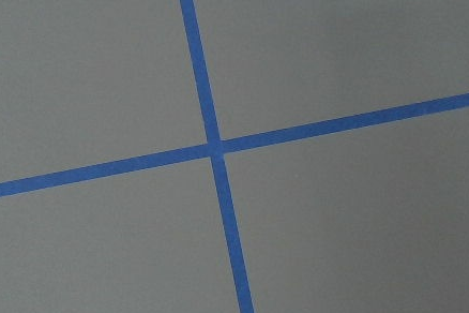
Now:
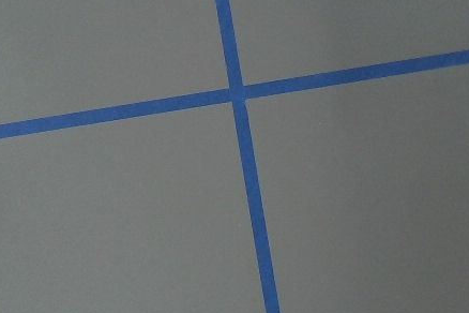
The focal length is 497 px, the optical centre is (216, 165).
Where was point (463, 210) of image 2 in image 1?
[439, 255]
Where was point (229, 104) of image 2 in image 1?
[208, 159]
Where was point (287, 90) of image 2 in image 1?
[264, 143]
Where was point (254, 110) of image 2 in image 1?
[232, 164]
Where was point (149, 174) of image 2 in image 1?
[131, 229]
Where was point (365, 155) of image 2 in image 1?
[342, 205]
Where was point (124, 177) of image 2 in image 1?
[107, 233]
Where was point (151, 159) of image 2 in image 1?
[133, 215]
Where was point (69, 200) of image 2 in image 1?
[54, 258]
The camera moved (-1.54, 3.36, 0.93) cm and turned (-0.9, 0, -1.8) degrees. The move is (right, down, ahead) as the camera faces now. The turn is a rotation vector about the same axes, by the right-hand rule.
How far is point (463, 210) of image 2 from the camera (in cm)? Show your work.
In image 1: (439, 255)
Lens distortion: small
Without the rotation = (439, 255) rotated by (0.9, 0, 1.8) degrees = (436, 254)
Shift in y = 254 − 210 = 44 px
Pixels from centre = 254 − 165 = 89 px
Depth = (focal length × move down − pixels from centre × move ahead) ÷ shift = (497 × 3.36 − 89 × 0.93) ÷ 44 = (1669.92 − 82.77) ÷ 44 = 1587.15 ÷ 44 = 36.1 cm
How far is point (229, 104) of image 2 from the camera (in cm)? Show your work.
In image 1: (208, 159)
Lens distortion: small
Without the rotation = (208, 159) rotated by (0.9, 0, 1.8) degrees = (208, 151)
Shift in y = 151 − 104 = 47 px
Pixels from centre = 151 − 165 = -14 px
Depth = (focal length × move down − pixels from centre × move ahead) ÷ shift = (497 × 3.36 − (-14) × 0.93) ÷ 47 = (1669.92 − (-13.02)) ÷ 47 = 1682.94 ÷ 47 = 35.8 cm
